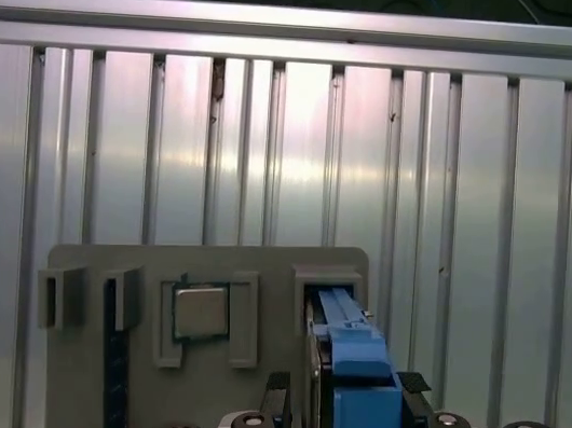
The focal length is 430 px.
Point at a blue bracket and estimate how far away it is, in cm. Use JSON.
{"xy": [359, 392], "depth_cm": 12.4}
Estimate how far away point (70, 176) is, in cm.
28.2
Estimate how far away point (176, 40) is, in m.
0.283
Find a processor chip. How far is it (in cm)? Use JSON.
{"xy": [200, 312], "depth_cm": 26.6}
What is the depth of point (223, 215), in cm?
28.4
